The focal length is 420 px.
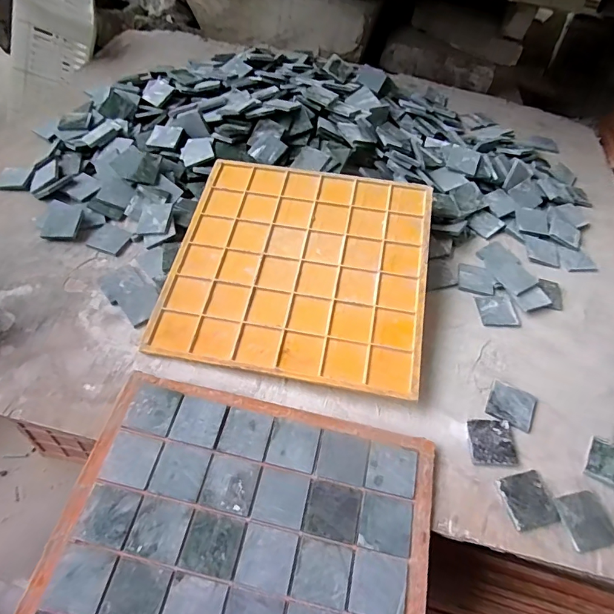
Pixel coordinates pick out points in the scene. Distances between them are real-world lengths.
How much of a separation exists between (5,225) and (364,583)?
622 millimetres

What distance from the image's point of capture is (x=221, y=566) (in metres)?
0.379

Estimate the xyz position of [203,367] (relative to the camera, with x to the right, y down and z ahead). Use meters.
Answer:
(-0.122, 0.072, 0.493)

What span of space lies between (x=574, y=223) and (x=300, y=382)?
0.521 metres

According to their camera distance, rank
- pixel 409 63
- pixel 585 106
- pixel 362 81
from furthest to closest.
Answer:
1. pixel 585 106
2. pixel 409 63
3. pixel 362 81

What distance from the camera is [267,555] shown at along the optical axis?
38.4cm

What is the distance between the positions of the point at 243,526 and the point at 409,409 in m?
0.215

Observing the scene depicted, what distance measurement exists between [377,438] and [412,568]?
0.391 feet

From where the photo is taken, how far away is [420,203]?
58.4 centimetres

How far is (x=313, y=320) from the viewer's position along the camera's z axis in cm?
51.3

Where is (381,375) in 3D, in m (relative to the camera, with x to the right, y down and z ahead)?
(0.085, 0.078, 0.474)

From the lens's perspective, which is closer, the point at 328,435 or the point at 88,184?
the point at 328,435

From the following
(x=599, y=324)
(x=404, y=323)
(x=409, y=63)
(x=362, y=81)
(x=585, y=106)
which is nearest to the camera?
(x=404, y=323)

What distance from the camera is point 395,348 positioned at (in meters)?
0.490

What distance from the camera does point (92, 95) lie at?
0.732 metres

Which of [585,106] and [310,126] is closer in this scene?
[310,126]

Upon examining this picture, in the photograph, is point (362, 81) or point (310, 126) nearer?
point (310, 126)

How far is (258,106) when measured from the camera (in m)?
0.663

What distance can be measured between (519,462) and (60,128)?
800mm

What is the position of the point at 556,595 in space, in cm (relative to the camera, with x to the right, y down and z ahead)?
(29.4, 33.9, 49.1)

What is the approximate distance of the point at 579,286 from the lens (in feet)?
1.959

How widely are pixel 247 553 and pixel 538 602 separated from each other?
36.2 cm

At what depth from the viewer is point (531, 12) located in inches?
32.20
